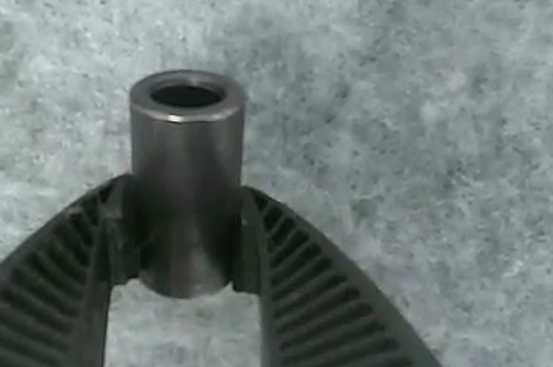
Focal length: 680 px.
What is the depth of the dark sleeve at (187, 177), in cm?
12.3
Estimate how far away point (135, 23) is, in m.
0.14
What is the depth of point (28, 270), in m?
0.10
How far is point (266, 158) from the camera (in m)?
0.14
